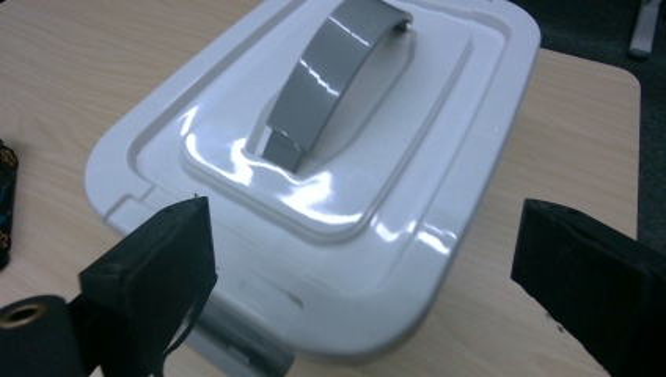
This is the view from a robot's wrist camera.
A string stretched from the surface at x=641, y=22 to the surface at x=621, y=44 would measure 12.0 cm.
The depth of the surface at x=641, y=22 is 134.3 cm.
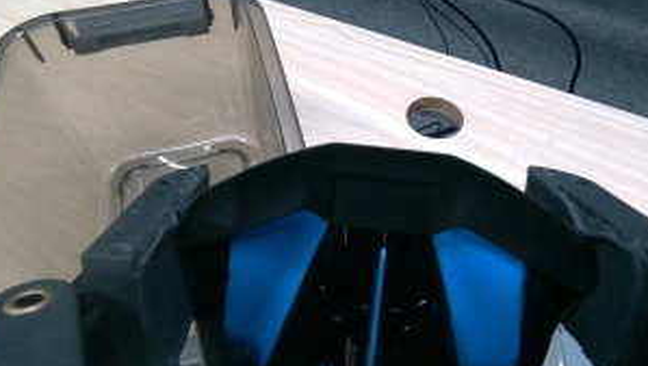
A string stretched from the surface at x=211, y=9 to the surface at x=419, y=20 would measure 129.9 cm.
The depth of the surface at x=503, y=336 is 7.6 cm.
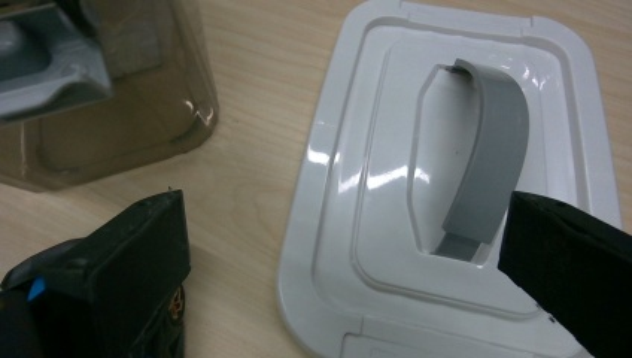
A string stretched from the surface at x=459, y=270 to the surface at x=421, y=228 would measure 2.8 cm.
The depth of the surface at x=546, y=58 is 22.2 cm.
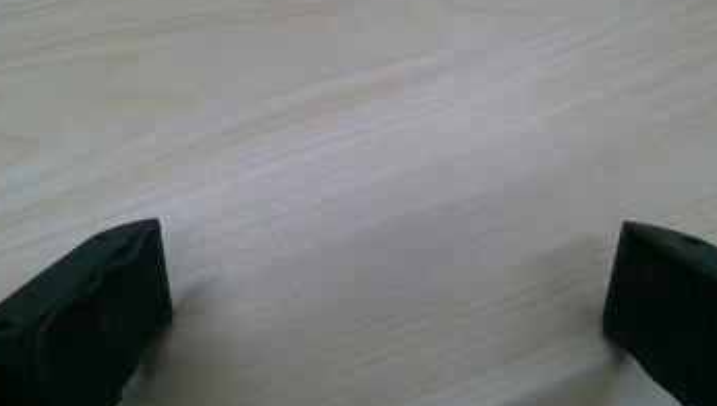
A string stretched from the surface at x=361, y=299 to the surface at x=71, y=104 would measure 9.9 cm.
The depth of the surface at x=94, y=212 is 11.1 cm.
